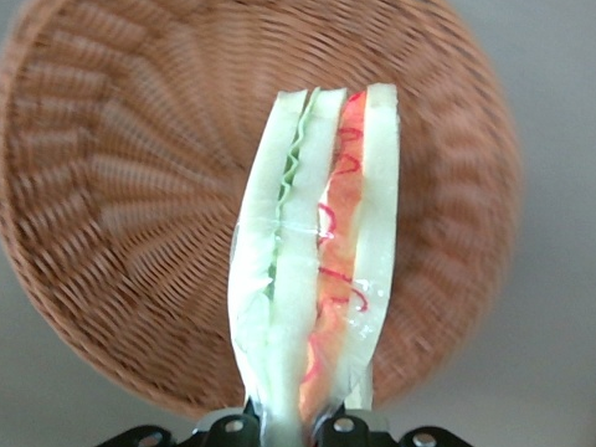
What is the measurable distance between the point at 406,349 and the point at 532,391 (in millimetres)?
124

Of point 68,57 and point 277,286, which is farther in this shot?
point 68,57

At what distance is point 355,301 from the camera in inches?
5.39

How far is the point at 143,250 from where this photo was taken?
33.0 centimetres

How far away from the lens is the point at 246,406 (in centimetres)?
13.1

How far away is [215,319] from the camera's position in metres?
0.338

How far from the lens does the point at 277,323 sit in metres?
0.134

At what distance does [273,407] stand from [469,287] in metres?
0.172

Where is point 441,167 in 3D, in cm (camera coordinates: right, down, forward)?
(8.5, -3.3, 27.9)

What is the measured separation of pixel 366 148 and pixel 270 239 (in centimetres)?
4.6

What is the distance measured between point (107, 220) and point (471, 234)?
23.2 centimetres

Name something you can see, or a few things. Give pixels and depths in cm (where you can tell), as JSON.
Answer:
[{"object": "clear-wrapped sandwich", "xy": [312, 262]}, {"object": "round reddish-brown wicker basket", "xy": [126, 175], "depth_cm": 32.0}]

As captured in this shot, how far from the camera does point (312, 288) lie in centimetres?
13.7

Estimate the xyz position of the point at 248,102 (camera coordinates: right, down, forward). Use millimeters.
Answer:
(-29, -73, 297)

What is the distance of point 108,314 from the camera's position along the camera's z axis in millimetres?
323

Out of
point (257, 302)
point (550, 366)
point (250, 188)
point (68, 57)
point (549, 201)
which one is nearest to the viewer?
point (257, 302)

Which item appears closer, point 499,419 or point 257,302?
point 257,302

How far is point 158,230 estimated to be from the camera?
0.326m
